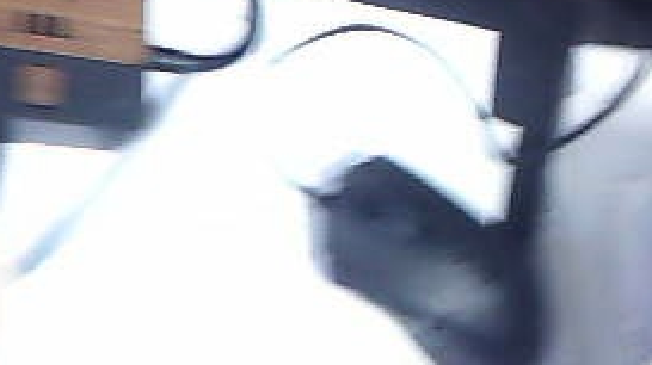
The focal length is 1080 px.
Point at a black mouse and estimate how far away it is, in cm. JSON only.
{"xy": [402, 244], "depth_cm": 43.3}
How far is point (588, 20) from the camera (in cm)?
52.5
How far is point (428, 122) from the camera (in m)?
0.48
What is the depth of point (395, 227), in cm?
43.5
